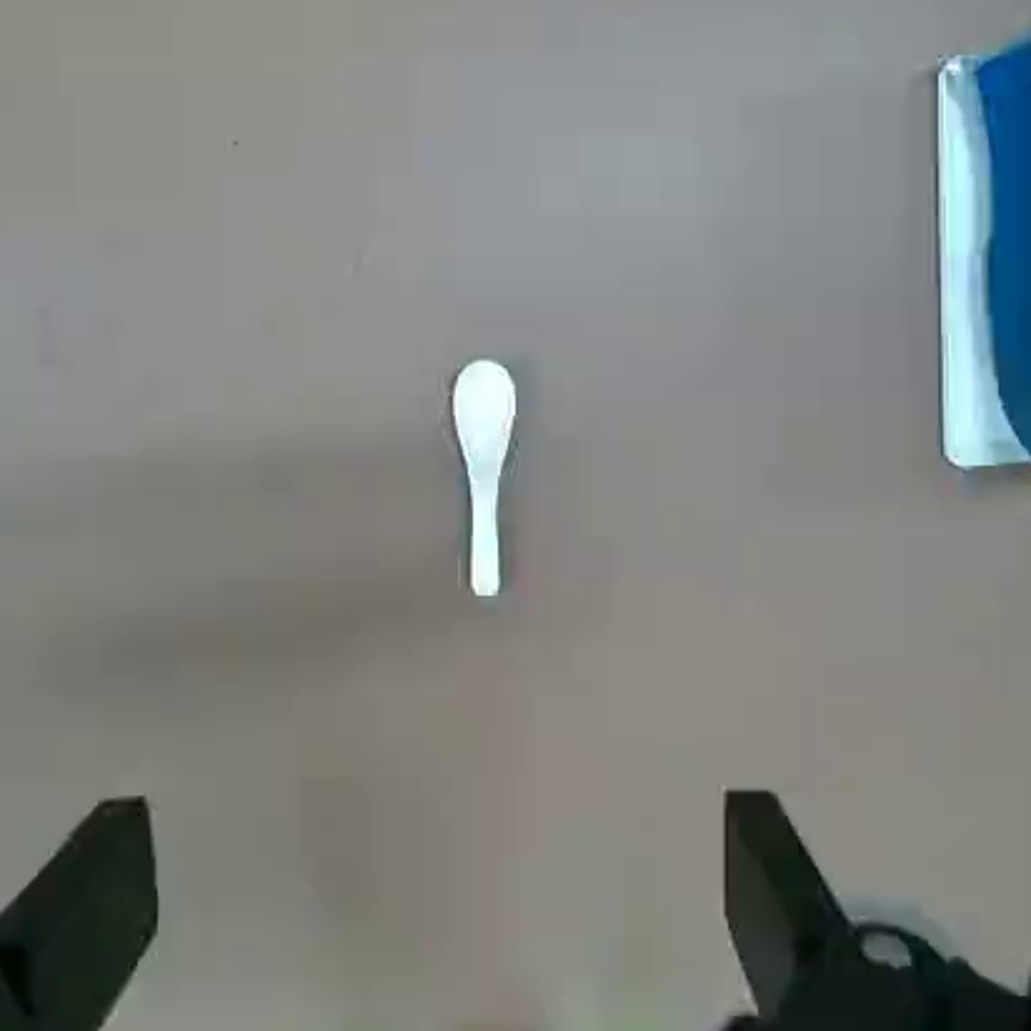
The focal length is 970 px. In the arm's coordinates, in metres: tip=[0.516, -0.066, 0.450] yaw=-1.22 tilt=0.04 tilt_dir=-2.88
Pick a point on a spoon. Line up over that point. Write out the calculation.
Spoon: pixel (484, 476)
Spot straight below the gripper: (492, 438)
Gap right in the picture ≈ -0.005 m
Gap up in the picture ≈ -0.024 m
Picture right, in the arm's axes = (cos(yaw), sin(yaw)) = (cos(-1.22), sin(-1.22)) = (0.344, -0.939)
Picture up, in the arm's axes = (-sin(yaw), cos(yaw)) = (0.939, 0.344)
Move = gap right × picture right + gap up × picture up = -0.005 × (0.344, -0.939) + (-0.024) × (0.939, 0.344) = (-0.024, -0.004) m
New position = tip + move = (0.516, -0.066) + (-0.024, -0.004) = (0.492, -0.070) m
Distance to move = √((-0.024)² + (-0.004)²) = 0.024 m
Lined up before moving (within 0.02 m)? 0.024 ≥ 0.02, so no
